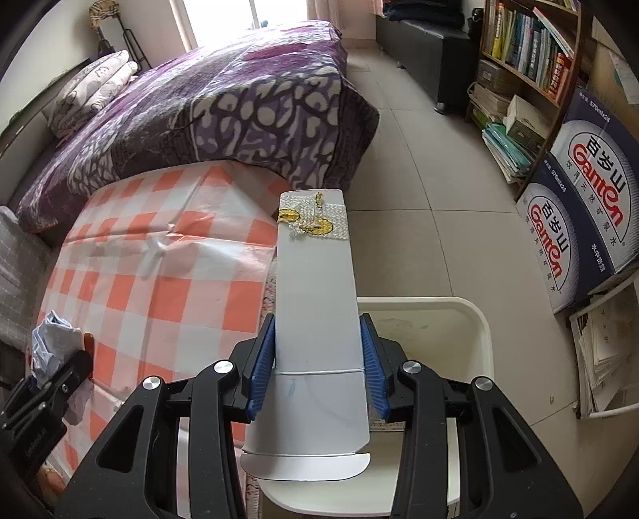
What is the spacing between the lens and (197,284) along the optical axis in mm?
267

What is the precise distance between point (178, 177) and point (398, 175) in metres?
0.590

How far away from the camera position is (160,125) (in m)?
0.372

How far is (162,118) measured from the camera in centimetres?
36.9

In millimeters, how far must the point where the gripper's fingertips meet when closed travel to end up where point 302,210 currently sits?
69

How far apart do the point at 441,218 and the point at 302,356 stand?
617 millimetres

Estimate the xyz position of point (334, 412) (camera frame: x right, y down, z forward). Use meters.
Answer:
(0.006, 0.062, 0.087)

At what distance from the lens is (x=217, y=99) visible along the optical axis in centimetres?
35.5

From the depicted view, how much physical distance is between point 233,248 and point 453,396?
0.281 m

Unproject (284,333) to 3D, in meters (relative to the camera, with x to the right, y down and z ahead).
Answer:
(-0.016, 0.033, 0.108)

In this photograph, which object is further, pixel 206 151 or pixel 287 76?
pixel 206 151

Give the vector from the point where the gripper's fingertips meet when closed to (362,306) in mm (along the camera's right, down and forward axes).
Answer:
(41, 8, 109)

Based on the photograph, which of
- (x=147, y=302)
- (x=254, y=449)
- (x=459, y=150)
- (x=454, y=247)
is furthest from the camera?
(x=459, y=150)

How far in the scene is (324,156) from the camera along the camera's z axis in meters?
0.408

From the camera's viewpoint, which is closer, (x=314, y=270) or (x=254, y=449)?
(x=254, y=449)

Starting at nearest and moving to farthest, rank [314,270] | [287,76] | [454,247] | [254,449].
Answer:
[254,449]
[314,270]
[287,76]
[454,247]

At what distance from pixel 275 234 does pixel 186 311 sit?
6.09 inches

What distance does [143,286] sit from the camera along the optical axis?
272 mm

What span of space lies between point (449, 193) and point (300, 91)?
51.6 centimetres

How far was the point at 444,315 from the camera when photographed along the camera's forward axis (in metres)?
0.242

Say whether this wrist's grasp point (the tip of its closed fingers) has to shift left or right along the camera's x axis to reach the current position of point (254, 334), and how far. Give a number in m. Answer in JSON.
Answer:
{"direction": "left", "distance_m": 0.066}

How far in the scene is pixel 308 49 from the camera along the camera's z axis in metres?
0.446

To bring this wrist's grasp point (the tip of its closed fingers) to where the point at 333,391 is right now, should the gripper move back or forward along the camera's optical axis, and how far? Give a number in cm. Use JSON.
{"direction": "back", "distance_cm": 3.7}

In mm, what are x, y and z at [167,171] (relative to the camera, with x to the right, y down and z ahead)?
(-305, -180, 400)

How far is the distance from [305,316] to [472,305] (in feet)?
0.645

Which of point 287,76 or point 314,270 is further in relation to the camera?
point 287,76

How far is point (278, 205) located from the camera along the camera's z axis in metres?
0.468
